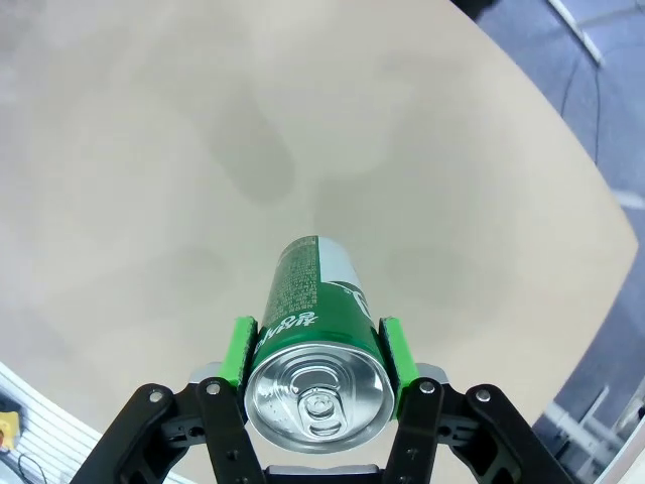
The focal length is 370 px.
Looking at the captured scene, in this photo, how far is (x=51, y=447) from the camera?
1.449 feet

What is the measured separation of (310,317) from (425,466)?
63mm

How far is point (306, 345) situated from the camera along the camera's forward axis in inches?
4.22

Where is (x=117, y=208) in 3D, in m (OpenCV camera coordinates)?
(-0.180, -0.035, 0.285)

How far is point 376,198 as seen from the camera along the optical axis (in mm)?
325

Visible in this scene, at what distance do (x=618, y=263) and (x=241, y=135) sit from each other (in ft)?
1.718

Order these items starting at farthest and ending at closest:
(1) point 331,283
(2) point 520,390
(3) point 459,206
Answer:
(2) point 520,390
(3) point 459,206
(1) point 331,283

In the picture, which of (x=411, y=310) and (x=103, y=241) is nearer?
(x=103, y=241)

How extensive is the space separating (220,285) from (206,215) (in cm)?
6.4

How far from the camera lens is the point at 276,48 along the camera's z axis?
282 mm

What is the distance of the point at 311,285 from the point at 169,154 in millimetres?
210

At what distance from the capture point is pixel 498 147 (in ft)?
1.105

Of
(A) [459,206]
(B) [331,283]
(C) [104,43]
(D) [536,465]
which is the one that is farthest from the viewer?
(A) [459,206]

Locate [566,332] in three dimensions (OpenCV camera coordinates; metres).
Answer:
(0.329, 0.113, 0.411)

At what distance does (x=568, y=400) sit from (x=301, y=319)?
227.0 cm

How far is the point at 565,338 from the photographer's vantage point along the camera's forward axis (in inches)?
16.26

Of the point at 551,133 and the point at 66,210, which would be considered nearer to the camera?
the point at 66,210

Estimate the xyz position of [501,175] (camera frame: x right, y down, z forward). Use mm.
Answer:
(184, -75, 344)

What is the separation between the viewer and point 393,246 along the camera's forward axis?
33.7 centimetres

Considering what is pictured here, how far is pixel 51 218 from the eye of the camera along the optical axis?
0.896 feet

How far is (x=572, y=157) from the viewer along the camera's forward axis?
358mm

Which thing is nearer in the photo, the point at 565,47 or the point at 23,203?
the point at 23,203

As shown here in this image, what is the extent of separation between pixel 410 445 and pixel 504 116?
35.4 centimetres
